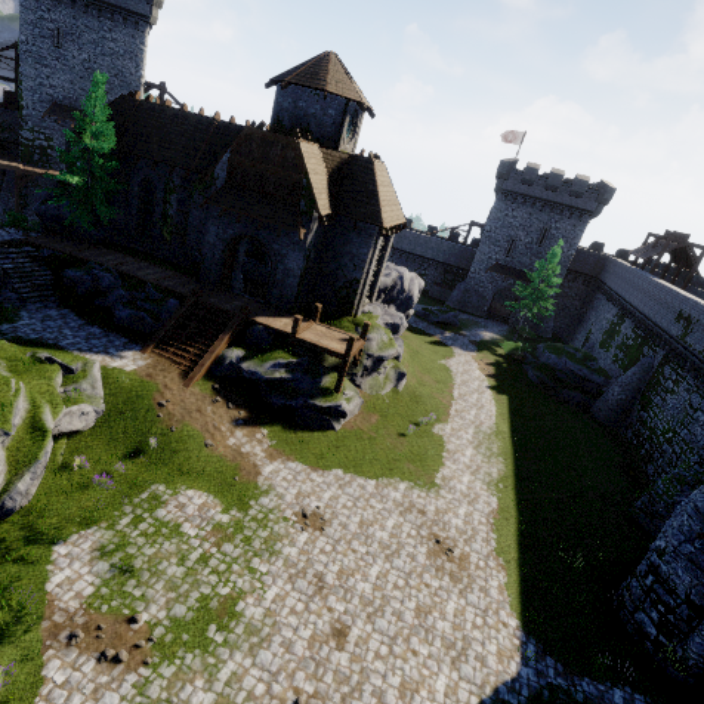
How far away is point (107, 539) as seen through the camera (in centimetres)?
1465

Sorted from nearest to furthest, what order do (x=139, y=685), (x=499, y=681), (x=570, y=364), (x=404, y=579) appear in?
1. (x=139, y=685)
2. (x=499, y=681)
3. (x=404, y=579)
4. (x=570, y=364)

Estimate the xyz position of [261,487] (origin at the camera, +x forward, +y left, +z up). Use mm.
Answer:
(19008, 3766, -5522)

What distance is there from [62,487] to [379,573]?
1160 cm

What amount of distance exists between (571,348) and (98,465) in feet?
126

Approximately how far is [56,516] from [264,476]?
25.2 ft

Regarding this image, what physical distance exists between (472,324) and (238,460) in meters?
38.3

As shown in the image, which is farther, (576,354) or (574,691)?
(576,354)

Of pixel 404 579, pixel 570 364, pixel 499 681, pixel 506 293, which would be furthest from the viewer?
pixel 506 293

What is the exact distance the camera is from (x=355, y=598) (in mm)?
15499

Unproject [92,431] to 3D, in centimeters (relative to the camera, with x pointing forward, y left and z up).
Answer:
(1828, 1050, -319)

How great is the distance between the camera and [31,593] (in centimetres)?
1235

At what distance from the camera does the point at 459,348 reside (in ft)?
145

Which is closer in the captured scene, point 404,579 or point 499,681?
point 499,681

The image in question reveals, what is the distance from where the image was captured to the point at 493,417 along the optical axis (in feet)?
105

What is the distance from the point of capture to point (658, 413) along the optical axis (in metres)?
31.7

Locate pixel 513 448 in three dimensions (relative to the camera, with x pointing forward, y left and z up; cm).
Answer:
(2852, -937, -569)

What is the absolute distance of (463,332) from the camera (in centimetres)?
4888

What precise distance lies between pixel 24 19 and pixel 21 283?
93.3 feet

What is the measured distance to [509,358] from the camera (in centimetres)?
4504

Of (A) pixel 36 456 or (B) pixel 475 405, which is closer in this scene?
(A) pixel 36 456

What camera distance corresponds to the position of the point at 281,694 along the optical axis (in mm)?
12080

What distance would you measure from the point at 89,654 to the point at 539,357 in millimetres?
40010
